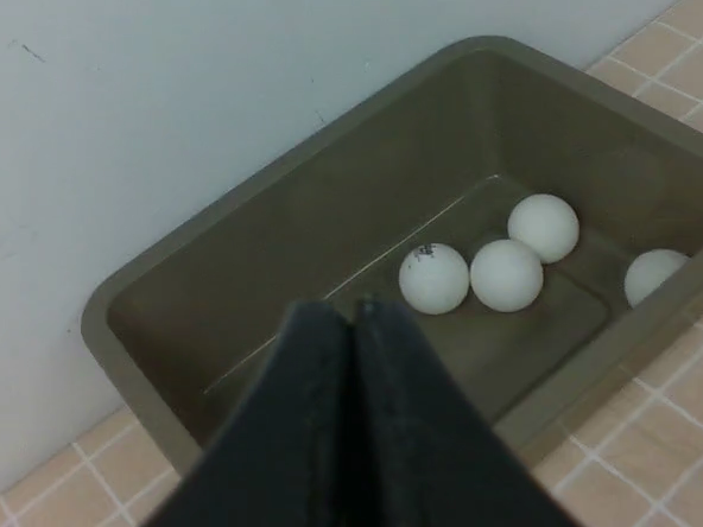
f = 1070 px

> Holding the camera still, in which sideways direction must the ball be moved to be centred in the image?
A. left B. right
A. left
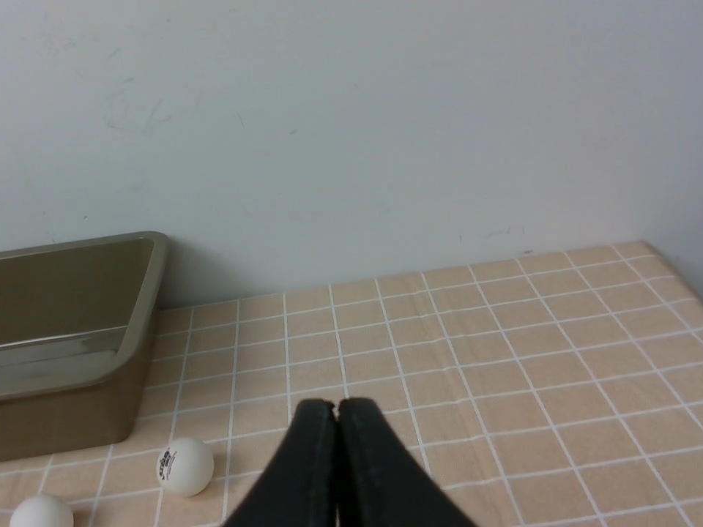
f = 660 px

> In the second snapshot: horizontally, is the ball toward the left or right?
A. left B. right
A. left
